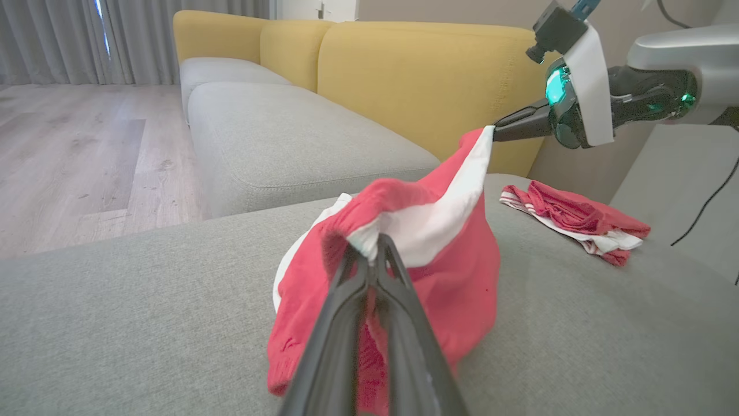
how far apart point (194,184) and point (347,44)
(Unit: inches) 34.2 inches.
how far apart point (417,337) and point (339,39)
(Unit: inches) 58.3 inches.
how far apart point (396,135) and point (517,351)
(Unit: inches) 29.0 inches.
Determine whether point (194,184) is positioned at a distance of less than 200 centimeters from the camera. Yes.
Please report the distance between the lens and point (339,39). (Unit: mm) 1269 millimeters.
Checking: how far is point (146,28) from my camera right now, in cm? 245.0 centimeters.
